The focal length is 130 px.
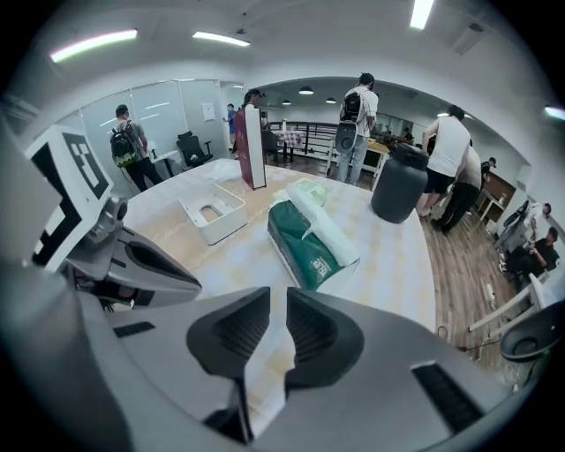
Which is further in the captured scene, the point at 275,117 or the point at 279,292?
the point at 275,117

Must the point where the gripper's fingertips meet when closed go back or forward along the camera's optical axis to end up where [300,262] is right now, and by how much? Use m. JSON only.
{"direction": "forward", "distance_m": 0.059}

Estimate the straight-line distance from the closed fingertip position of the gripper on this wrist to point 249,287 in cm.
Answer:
13.2

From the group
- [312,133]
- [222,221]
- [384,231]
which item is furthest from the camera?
[312,133]

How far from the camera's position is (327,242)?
155 mm

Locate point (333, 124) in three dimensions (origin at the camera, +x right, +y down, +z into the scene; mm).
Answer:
(1401, -2666, 2972)

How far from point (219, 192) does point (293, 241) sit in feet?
1.075

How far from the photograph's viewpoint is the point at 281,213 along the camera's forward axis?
0.224 meters

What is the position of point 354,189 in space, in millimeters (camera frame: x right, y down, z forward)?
(298, -137, 495)

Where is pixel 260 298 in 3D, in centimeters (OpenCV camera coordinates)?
(-1.5, 5.7, 9.3)

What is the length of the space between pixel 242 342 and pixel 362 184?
2911 mm

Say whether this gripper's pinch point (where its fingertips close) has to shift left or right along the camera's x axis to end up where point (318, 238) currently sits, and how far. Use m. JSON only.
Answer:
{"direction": "right", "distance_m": 0.056}

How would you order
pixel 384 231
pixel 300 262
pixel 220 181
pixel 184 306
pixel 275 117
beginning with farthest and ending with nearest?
pixel 275 117, pixel 220 181, pixel 384 231, pixel 300 262, pixel 184 306

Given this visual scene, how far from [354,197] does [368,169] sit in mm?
3303

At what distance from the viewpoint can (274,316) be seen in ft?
0.585

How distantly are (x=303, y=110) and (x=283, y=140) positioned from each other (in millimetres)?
2200

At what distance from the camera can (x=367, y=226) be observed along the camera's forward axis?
0.329 metres

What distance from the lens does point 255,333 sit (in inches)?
3.31

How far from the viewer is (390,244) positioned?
0.914 ft

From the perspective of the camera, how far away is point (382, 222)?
0.340 m

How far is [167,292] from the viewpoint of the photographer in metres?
0.089

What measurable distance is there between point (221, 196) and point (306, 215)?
0.328 m

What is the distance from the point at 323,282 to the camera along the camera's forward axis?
0.473 feet

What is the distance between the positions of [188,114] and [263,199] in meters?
3.894

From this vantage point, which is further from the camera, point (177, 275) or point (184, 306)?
point (177, 275)

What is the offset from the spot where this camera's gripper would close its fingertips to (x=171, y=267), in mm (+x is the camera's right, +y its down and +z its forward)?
(-116, -4, 15)
